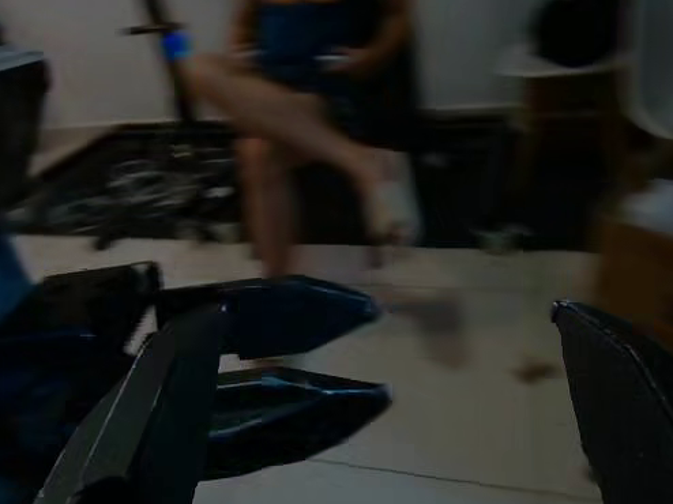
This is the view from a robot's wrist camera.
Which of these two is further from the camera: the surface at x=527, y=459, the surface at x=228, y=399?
The surface at x=527, y=459.

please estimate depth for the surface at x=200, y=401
Roughly 0.09 metres.

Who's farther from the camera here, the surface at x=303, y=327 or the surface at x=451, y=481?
The surface at x=451, y=481.

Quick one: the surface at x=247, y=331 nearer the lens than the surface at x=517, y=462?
Yes.

